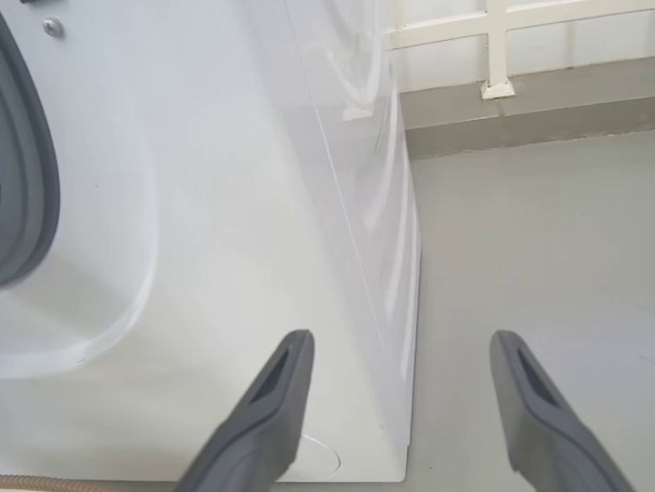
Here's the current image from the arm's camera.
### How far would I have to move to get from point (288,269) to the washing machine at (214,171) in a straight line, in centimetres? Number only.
6.2

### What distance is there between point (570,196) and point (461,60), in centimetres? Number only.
38.6

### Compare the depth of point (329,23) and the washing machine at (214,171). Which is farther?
point (329,23)

